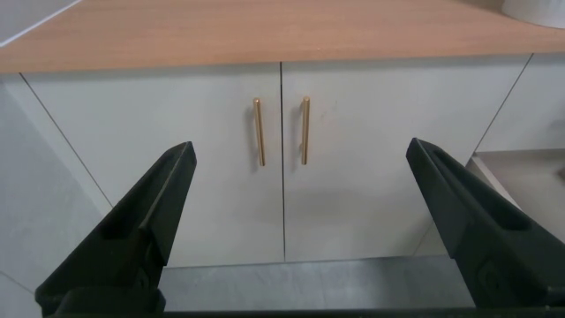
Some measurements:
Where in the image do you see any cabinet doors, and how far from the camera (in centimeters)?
(212, 221), 70 cm
